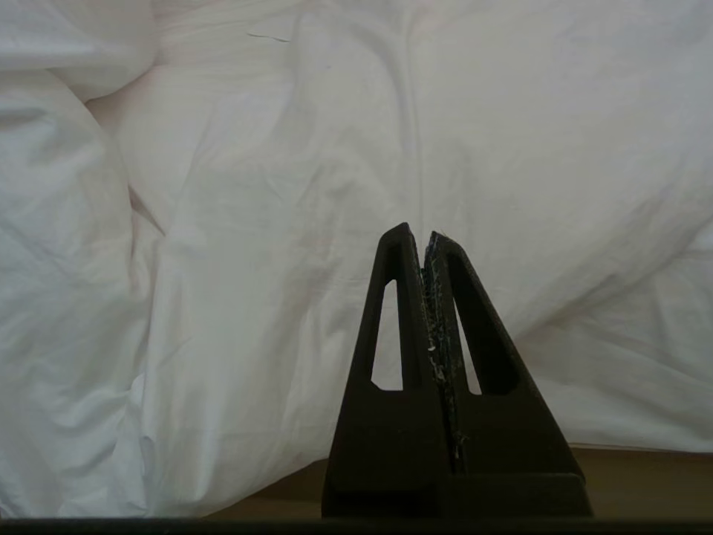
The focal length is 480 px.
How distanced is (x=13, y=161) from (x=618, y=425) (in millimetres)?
505

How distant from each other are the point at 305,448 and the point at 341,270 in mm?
129

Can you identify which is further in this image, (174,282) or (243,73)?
(243,73)

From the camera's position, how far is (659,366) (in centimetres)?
37.6

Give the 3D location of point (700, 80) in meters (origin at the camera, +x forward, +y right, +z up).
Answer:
(0.332, 0.251, 0.137)

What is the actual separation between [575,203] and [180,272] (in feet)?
0.86

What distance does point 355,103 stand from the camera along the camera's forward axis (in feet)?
1.15

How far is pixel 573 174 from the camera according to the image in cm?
31.2

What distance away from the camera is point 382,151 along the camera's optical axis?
0.33 meters

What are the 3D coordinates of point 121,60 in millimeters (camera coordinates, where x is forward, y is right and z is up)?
(433, -205, 182)

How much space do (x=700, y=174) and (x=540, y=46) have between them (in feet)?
0.49

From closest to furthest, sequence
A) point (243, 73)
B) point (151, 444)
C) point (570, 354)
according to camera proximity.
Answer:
point (151, 444) → point (570, 354) → point (243, 73)

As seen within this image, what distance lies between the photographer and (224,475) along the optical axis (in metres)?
0.30

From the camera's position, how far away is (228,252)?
31.9 cm

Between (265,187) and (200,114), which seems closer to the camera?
(265,187)

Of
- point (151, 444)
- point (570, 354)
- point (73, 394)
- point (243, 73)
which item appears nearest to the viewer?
point (151, 444)

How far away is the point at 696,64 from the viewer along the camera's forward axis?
1.108ft

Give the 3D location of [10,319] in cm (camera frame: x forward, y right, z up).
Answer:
(31.1, -21.5, -3.2)

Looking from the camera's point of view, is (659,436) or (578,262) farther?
(659,436)

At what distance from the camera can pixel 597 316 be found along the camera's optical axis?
1.192ft

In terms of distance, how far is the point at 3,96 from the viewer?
1.011 ft

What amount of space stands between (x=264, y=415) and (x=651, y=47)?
38.7 centimetres

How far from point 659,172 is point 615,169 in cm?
3.1
